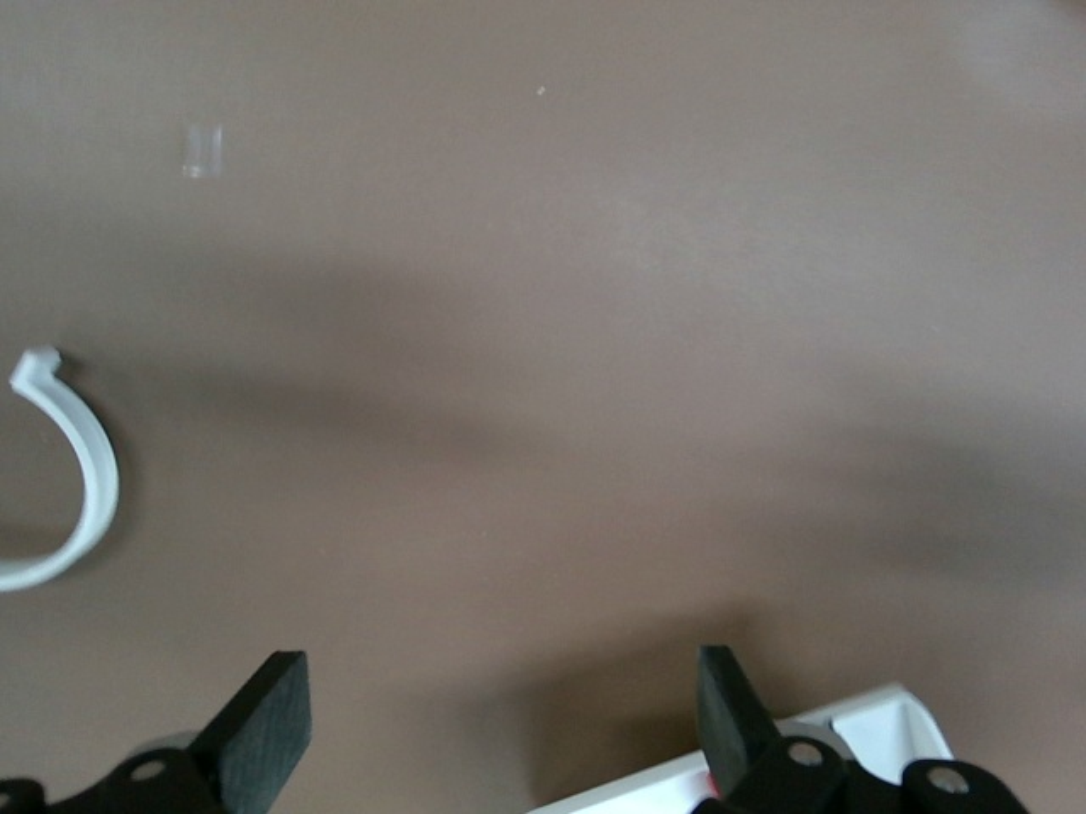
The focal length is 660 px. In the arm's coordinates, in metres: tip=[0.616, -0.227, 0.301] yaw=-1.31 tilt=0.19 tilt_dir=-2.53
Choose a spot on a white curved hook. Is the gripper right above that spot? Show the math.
White curved hook: at (102, 482)
Spot straight below the gripper: (503, 388)
Error right in the picture ≈ -0.271 m
Error up in the picture ≈ -0.051 m
Picture right, in the arm's axes = (cos(yaw), sin(yaw)) = (cos(-1.31), sin(-1.31)) = (0.258, -0.966)
Picture up, in the arm's axes = (-sin(yaw), cos(yaw)) = (0.966, 0.258)
Move = error right * picture right + error up * picture up = -0.271 * (0.258, -0.966) + (-0.051) * (0.966, 0.258) = (-0.119, 0.249) m
New position = tip + move = (0.616, -0.227) + (-0.119, 0.249) = (0.497, 0.022) m
Distance to move = sqrt((-0.119)^2 + 0.249^2) = 0.276 m
Lined up (within 0.02 m)? 0.276 >= 0.02, so no
